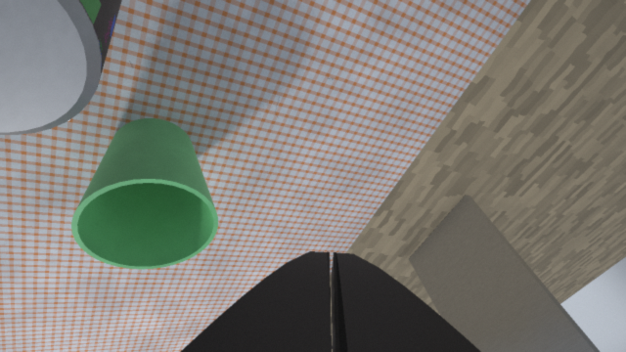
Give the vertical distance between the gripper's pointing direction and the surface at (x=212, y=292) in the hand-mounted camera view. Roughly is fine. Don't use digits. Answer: Down eleven inches.
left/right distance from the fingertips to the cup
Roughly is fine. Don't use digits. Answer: Left five inches.
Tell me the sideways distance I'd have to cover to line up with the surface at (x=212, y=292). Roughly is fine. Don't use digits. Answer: Left five inches.
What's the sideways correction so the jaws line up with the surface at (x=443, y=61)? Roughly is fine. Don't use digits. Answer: Right four inches.
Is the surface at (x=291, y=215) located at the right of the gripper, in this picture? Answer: No.
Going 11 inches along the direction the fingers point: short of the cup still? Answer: No.
